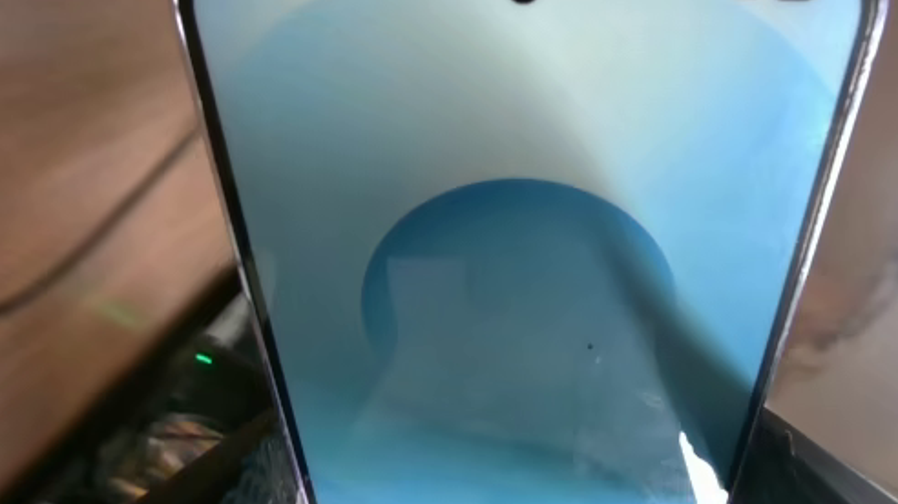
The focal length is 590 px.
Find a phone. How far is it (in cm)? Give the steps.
Location: (528, 106)
Edges: (234, 236), (814, 236)
Size in the image = 814 - 234 = 580 px
True size ≈ 7.1 cm
Distance = focal length × true size / size in the image = 590 × 7.1 / 580 = 7.2 cm
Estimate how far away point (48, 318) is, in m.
0.30
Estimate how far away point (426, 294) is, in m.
0.08
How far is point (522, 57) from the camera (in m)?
0.06
